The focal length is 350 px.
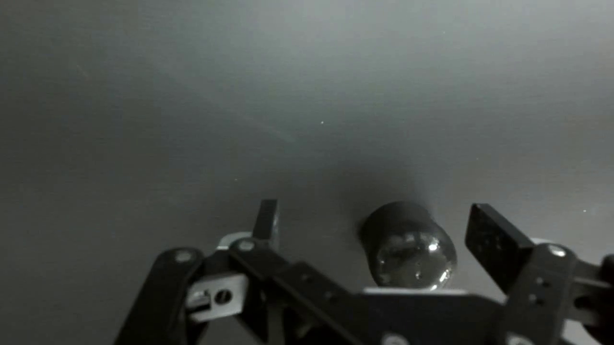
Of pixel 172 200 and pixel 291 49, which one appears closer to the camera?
pixel 291 49

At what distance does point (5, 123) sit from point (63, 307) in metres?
0.143

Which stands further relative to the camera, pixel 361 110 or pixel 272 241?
pixel 361 110

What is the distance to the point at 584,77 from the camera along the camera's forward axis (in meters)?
0.215

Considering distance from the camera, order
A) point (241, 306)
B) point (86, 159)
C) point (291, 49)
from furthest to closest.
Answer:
point (86, 159) → point (291, 49) → point (241, 306)

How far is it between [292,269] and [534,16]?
21.4 centimetres

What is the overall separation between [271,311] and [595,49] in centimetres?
24.2

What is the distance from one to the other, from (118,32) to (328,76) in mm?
135

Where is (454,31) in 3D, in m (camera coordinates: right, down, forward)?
(0.088, -0.086, 0.212)

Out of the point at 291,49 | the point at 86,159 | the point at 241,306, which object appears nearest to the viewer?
the point at 241,306

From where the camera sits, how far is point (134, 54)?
0.224 m

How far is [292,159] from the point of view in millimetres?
235

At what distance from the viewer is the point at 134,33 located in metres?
0.221

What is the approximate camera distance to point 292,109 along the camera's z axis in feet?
0.746

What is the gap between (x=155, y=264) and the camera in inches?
4.05

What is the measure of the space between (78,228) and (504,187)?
0.299m

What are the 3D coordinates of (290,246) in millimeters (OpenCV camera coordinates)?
(-13, 51, 251)

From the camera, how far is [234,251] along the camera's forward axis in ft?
0.362

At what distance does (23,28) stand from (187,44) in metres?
0.106

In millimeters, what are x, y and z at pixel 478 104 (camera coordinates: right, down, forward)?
(107, -44, 221)

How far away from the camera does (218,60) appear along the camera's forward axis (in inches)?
8.74

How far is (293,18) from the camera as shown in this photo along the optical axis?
0.702ft

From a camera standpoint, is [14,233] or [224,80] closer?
[224,80]
